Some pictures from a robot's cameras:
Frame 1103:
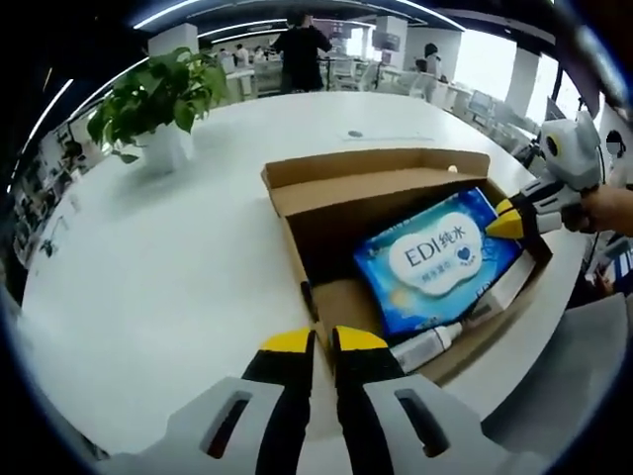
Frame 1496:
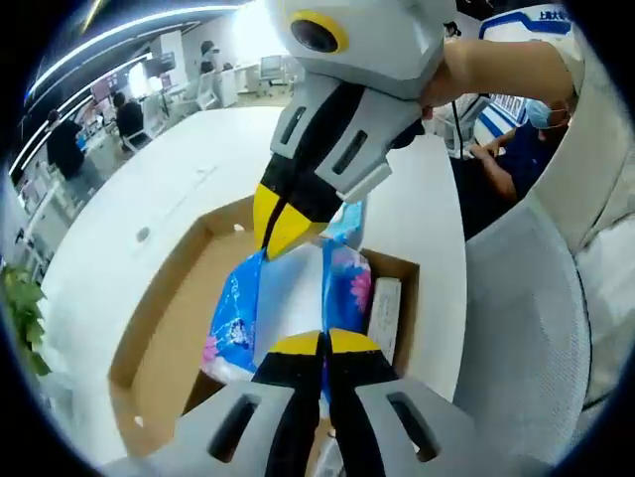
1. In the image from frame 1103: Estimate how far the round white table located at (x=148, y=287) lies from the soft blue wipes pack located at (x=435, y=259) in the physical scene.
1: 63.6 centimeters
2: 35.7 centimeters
2: 35.7 centimeters
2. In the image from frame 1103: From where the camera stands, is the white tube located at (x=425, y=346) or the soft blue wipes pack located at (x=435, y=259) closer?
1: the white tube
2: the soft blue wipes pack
1: the white tube
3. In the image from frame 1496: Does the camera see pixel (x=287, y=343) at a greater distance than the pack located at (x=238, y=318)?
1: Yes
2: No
2: No
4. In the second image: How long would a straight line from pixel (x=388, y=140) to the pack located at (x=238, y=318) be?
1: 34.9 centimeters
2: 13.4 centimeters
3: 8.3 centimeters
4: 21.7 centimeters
2: 13.4 centimeters
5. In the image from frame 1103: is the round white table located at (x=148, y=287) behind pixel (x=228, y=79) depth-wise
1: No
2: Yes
1: No
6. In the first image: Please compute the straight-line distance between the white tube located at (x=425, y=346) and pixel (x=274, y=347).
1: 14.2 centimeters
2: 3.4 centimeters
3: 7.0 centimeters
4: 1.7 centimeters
1: 14.2 centimeters
